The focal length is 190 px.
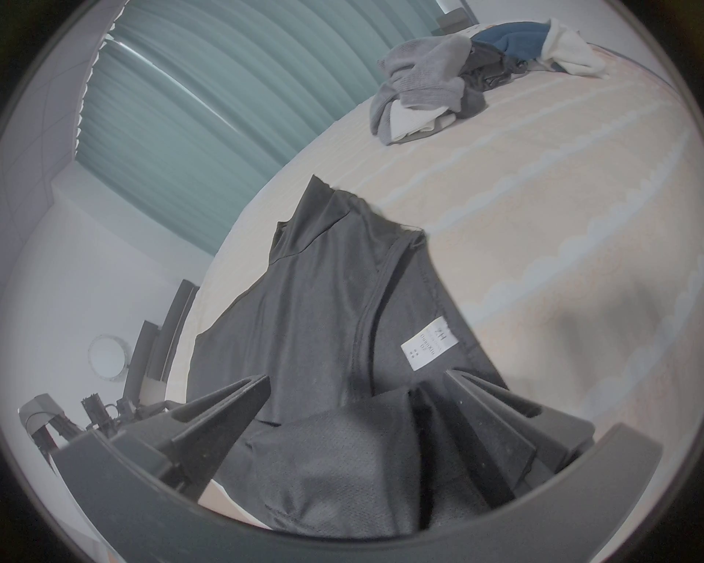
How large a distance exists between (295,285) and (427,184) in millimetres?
187

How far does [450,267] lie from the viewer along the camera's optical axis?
0.124 m

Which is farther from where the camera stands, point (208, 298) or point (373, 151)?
point (208, 298)

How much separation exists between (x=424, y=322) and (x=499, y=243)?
75 mm

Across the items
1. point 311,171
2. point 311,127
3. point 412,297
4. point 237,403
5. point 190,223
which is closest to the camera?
point 237,403

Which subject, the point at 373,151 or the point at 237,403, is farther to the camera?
the point at 373,151

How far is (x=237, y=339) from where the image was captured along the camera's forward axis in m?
0.262

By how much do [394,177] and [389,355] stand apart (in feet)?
0.672

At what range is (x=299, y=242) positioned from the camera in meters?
0.265

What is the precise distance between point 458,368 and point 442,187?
0.520 ft

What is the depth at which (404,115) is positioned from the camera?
0.216m

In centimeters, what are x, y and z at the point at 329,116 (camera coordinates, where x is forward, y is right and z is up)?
(105.9, -15.2, 114.5)

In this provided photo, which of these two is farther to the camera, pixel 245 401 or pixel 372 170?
pixel 372 170

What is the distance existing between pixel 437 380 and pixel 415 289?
2.45 inches

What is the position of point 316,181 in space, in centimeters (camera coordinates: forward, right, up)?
(27.0, -5.4, 15.4)

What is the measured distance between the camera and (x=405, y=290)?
0.439ft

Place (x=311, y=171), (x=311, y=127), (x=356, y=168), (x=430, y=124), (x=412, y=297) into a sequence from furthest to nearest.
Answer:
(x=311, y=127) → (x=311, y=171) → (x=356, y=168) → (x=430, y=124) → (x=412, y=297)

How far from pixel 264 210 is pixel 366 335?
2.292 feet

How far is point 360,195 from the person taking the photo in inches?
9.62

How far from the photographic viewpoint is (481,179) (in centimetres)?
13.7

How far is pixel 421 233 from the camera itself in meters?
0.144

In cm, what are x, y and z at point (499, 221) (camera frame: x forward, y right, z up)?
(11.2, 10.7, 4.3)

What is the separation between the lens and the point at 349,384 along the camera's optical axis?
0.119m
